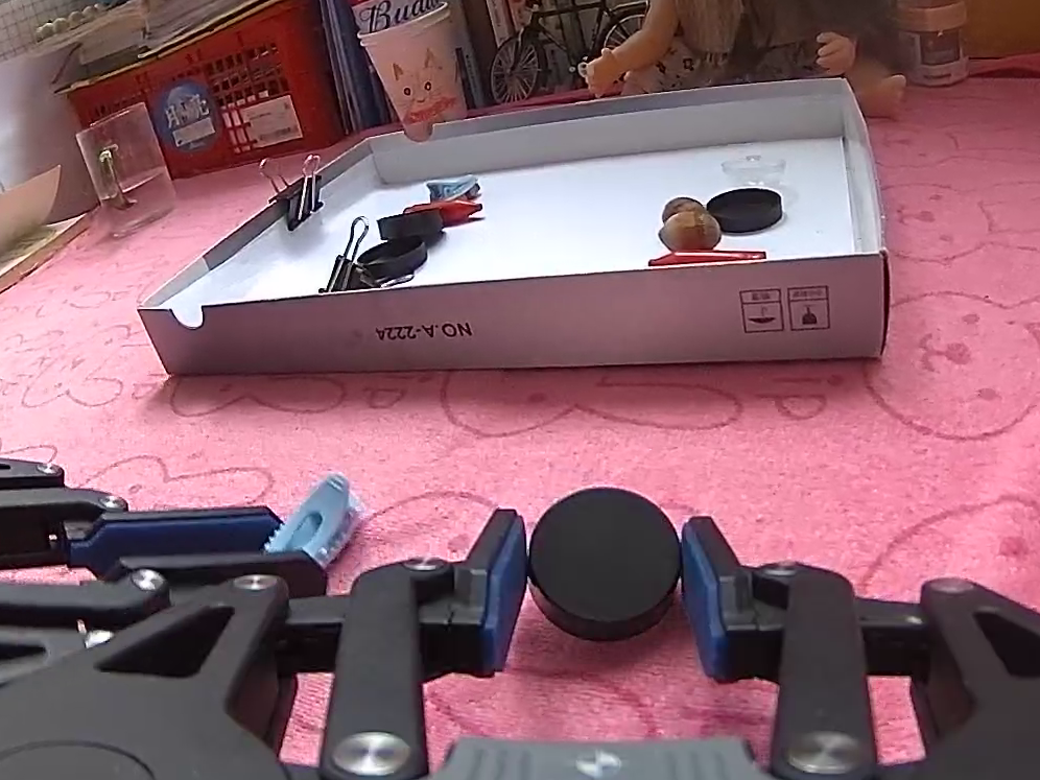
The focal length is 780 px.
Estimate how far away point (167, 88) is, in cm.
69.6
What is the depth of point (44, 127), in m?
0.711
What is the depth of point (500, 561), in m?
0.117
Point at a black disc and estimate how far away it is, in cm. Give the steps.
Pixel: (604, 574)
Opposite edges: (605, 488), (605, 641)
Apparent span = 641 − 488 = 153 px
Actual span ≈ 3.0 cm
Distance = focal length × actual span ÷ apparent span = 780 × 3.0 ÷ 153 = 15.3 cm
